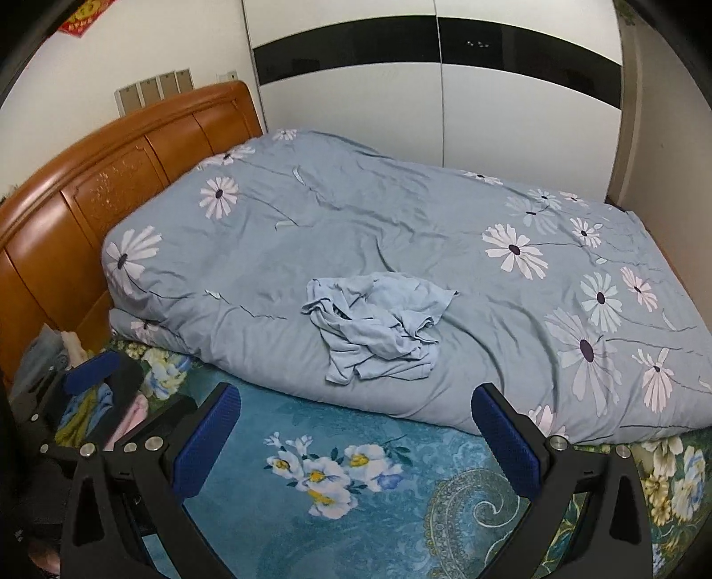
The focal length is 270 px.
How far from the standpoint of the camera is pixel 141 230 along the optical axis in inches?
21.07

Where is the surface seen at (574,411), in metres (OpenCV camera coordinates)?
(0.363, 0.178, 0.316)

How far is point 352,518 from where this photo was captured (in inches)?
12.49

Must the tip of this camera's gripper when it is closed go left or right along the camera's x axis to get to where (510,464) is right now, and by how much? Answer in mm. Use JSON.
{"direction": "right", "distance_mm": 55}

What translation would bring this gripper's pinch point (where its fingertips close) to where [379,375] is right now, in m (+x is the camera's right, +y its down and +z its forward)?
(0.040, 0.079, 0.300)

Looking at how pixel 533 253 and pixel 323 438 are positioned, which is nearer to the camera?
pixel 323 438

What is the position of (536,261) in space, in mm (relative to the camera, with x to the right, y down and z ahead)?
(474, -108, 593)

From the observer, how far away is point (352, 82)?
1.04m

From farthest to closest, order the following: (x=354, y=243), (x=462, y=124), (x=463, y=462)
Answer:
(x=462, y=124)
(x=354, y=243)
(x=463, y=462)

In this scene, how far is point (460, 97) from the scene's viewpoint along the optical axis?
0.94 m

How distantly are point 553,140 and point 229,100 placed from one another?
1.55 m

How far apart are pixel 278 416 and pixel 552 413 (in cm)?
47.5

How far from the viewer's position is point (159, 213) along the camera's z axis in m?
0.58

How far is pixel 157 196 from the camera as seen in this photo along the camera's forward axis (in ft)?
2.01

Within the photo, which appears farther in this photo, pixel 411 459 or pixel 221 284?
pixel 221 284

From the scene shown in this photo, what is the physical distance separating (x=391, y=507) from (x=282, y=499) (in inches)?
6.79

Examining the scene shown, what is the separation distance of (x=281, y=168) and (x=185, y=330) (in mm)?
650

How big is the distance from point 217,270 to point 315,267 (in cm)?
26.3

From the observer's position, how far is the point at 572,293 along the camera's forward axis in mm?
494

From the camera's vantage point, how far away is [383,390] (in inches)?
16.63

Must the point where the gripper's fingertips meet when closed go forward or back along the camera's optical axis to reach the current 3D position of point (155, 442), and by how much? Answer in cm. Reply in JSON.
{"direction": "back", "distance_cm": 6.6}

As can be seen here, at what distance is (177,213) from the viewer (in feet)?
2.00

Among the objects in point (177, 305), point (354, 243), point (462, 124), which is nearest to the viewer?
point (177, 305)

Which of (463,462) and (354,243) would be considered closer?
(463,462)

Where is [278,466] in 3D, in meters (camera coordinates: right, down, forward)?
(-0.127, 0.275, 0.390)

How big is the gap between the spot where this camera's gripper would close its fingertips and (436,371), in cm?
33.0

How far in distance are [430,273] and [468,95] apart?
101.7 cm
